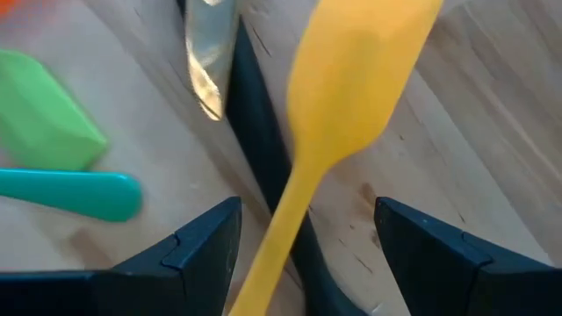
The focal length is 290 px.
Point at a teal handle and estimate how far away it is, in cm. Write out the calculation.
Position in the image: (70, 190)
Opposite edges: (70, 211), (71, 171)
Size in the image = sqrt((71 - 70)^2 + (211 - 171)^2) = 40 px
Actual size ≈ 1.9 cm
Distance = focal length * actual size / size in the image = 290 * 1.9 / 40 = 13.8 cm
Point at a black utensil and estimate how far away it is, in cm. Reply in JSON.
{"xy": [255, 123], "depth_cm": 12.2}
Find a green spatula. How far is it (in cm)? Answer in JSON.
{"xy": [43, 123], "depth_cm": 12.6}
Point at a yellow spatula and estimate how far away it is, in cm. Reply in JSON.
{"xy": [351, 79], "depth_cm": 10.0}
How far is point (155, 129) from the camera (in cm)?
12.8
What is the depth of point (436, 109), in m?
0.118
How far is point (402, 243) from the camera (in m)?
0.086
